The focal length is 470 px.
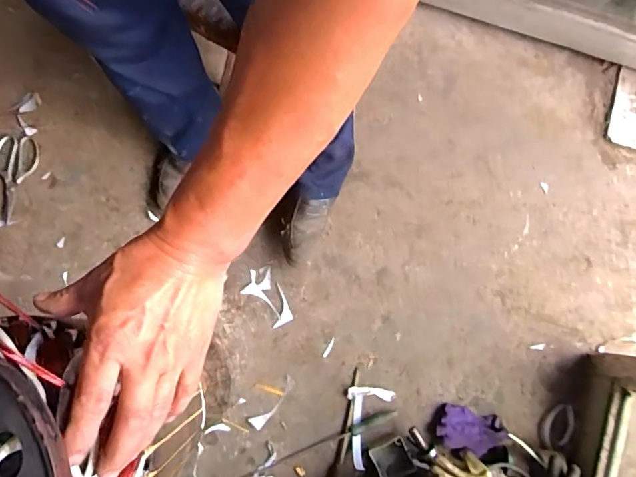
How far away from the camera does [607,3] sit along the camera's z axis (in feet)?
3.49

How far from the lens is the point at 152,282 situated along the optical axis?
0.32 meters

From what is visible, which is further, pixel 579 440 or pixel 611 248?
pixel 611 248

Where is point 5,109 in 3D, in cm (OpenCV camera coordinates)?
(-68.9, -28.5, 104.7)

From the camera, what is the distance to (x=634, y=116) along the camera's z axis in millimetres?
1091

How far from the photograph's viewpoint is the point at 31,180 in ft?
3.40

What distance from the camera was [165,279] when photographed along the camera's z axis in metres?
0.32

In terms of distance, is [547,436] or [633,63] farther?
[633,63]

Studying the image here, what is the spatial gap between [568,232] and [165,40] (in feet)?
2.95

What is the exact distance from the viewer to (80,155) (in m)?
1.05

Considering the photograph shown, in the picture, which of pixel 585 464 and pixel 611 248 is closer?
pixel 585 464

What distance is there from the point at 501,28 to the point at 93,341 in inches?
45.98

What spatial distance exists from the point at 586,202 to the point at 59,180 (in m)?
1.17

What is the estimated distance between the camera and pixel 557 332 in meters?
1.02

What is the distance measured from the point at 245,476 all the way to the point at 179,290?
2.584ft

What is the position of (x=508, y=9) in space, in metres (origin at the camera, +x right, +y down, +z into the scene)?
(0.455, -0.547, 1.134)

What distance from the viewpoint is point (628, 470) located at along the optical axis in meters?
0.96

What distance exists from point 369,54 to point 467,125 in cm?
91.3

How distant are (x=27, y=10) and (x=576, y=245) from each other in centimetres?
136.5

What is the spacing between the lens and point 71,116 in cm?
106.0

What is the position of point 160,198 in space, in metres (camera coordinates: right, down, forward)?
(-0.333, -0.085, 1.002)
